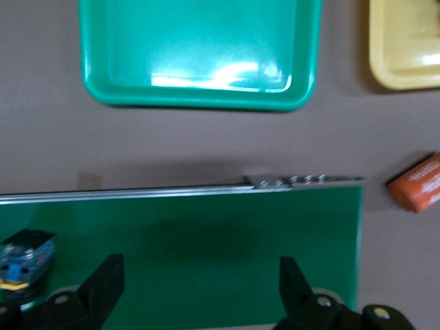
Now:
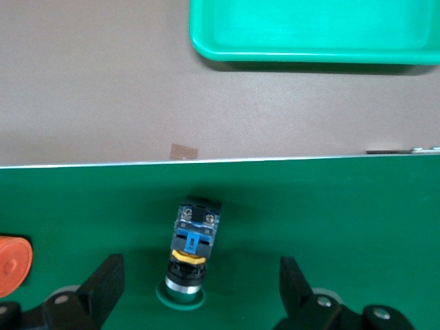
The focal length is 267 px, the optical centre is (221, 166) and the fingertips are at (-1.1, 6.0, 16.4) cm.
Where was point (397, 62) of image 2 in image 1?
[258, 108]
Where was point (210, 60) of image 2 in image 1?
[103, 102]
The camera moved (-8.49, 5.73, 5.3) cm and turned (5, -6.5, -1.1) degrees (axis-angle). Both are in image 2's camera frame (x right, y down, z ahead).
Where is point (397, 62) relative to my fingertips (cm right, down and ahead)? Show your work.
Match in image 1: (258, 108)
Lens distortion: small
Corrected for the turn = (258, 108) rotated by (-5, 6.5, 1.1) degrees = (290, 132)
Parallax in x = 290 − 397 = -107 px
Pixels from centre = 290 − 221 = 69 px
Depth = (focal length × move right − pixels from centre × move ahead) ÷ parallax = (267 × (-8.49) − 69 × 5.3) ÷ (-107) = (-2266.83 − 365.7) ÷ (-107) = -2632.53 ÷ (-107) = 24.6 cm
Right of the camera = (x − centre x) × depth ÷ focal length = (397 − 221) × 24.6 ÷ 267 = 16.2 cm
Down from the camera = (y − centre y) × depth ÷ focal length = (62 − 166) × 24.6 ÷ 267 = -9.6 cm
Offset = (right, down, depth) − fingertips = (16.2, -9.6, 24.6) − (-1.1, 6.0, 16.4) = (17.3, -15.6, 8.2) cm
Between the fingers? no
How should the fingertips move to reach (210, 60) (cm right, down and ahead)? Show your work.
Match in image 1: (103, 102)
Lens distortion: small
Corrected for the turn = (103, 102) rotated by (-5, 6.5, 1.1) degrees = (140, 126)
Parallax in x = 140 − 210 = -70 px
Pixels from centre = 140 − 221 = -81 px
Depth = (focal length × move right − pixels from centre × move ahead) ÷ parallax = (267 × (-8.49) − (-81) × 5.3) ÷ (-70) = (-2266.83 − (-429.3)) ÷ (-70) = -1837.53 ÷ (-70) = 26.3 cm
Right of the camera = (x − centre x) × depth ÷ focal length = (210 − 221) × 26.3 ÷ 267 = -1.1 cm
Down from the camera = (y − centre y) × depth ÷ focal length = (60 − 166) × 26.3 ÷ 267 = -10.4 cm
Offset = (right, down, depth) − fingertips = (-1.1, -10.4, 26.3) − (-1.1, 6.0, 16.4) = (0.0, -16.4, 9.9) cm
Between the fingers? no
